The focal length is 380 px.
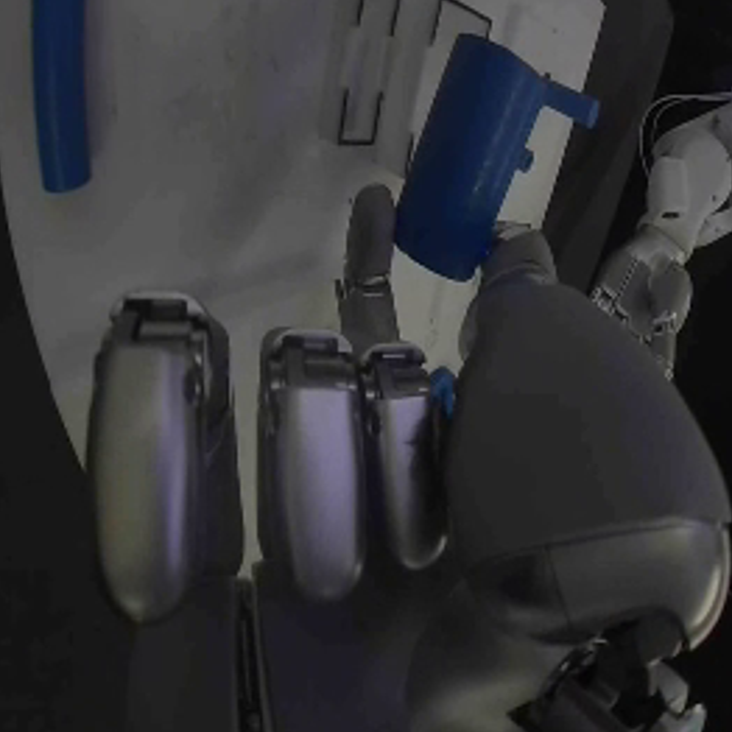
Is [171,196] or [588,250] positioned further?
[588,250]

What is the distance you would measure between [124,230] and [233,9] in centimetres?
6.7

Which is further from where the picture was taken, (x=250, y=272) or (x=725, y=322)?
(x=725, y=322)

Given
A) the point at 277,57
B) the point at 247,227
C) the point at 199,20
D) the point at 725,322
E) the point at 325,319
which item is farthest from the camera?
the point at 725,322

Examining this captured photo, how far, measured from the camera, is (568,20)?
195 mm

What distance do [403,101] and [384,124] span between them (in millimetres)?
11

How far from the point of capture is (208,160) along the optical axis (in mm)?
117

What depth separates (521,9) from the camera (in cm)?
16.4

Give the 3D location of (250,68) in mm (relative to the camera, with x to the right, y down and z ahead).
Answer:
(-43, -78, 109)

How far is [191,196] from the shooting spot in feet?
0.395

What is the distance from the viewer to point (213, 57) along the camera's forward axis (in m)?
0.100

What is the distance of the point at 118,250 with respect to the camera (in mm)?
112

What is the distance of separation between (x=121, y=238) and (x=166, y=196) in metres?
0.019

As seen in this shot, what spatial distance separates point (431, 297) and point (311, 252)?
0.357 ft

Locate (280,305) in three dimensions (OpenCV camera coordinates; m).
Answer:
(-0.036, -0.020, 0.157)

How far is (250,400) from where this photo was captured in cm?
17.0

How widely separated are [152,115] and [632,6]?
0.453 metres

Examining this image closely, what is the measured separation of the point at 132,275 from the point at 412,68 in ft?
0.406

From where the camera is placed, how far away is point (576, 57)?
0.223 metres

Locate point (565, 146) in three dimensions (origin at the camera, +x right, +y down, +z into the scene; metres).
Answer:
(0.182, -0.162, 0.286)

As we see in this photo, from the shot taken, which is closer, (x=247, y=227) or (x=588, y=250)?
(x=247, y=227)

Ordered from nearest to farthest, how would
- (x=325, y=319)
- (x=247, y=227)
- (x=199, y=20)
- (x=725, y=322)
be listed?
(x=199, y=20) → (x=247, y=227) → (x=325, y=319) → (x=725, y=322)

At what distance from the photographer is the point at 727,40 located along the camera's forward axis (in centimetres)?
56.8
